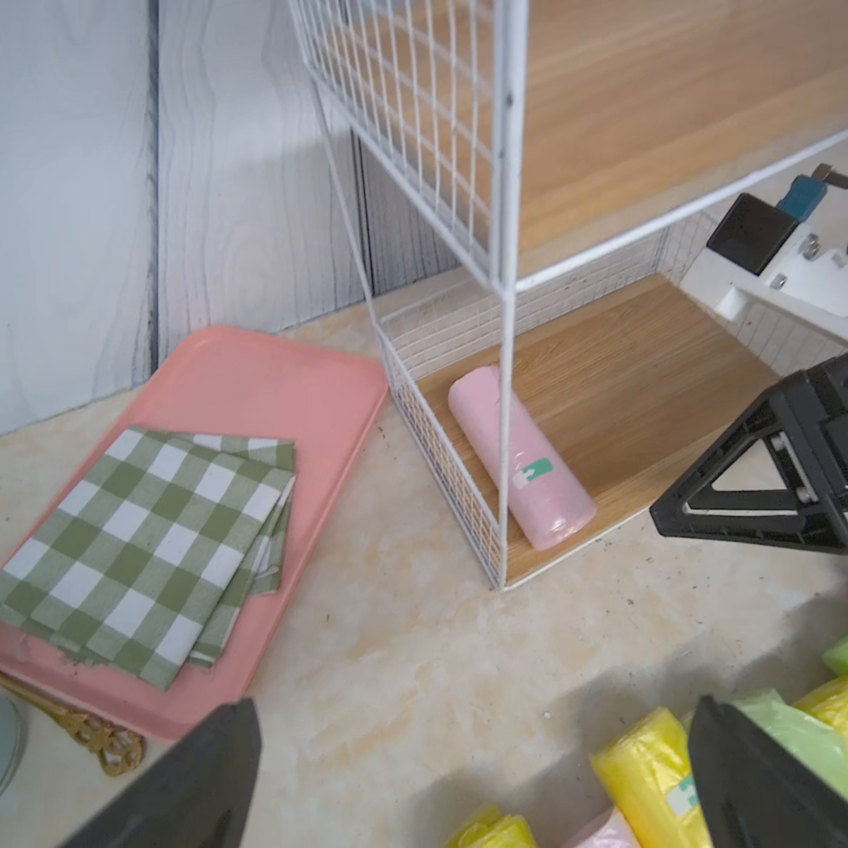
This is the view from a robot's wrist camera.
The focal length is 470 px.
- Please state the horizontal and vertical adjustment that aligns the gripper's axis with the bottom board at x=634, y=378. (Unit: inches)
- Right 5.9in; down 1.8in.
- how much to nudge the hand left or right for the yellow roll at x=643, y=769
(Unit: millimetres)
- Right 91mm.
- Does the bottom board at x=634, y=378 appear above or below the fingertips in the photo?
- Above.
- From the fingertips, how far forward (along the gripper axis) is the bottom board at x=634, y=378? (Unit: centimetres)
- 32.7cm.
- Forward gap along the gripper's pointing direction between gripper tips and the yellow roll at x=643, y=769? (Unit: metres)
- 0.081m.
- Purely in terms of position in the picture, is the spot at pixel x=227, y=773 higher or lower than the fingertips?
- Lower.
